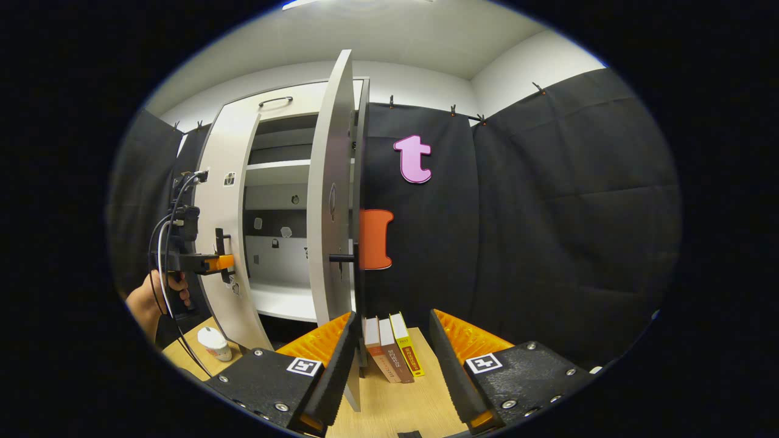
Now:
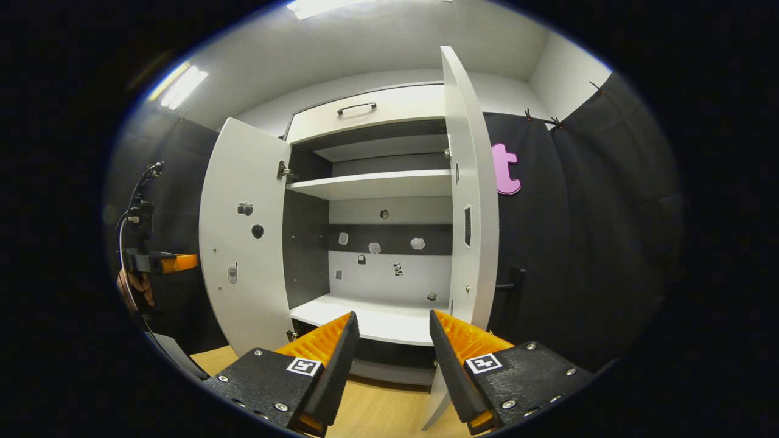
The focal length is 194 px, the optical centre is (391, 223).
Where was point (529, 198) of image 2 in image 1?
[438, 187]
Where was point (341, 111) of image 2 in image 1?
[262, 103]
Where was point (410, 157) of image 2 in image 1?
hidden
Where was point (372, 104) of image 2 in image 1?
[289, 98]
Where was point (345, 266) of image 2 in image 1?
[261, 251]
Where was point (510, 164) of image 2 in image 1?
[422, 155]
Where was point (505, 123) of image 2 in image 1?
[427, 117]
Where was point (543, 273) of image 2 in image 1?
[453, 257]
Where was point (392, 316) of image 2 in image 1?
[305, 296]
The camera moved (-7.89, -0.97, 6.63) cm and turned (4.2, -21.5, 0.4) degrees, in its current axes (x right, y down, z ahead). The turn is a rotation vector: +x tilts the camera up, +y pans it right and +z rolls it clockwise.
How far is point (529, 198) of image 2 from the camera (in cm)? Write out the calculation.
Match in image 1: (438, 187)
Lens distortion: too large to triangulate
Estimated depth ≈ 72.8 cm
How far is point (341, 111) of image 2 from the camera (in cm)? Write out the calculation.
Match in image 1: (262, 103)
Lens distortion: too large to triangulate
Estimated depth ≈ 47.4 cm
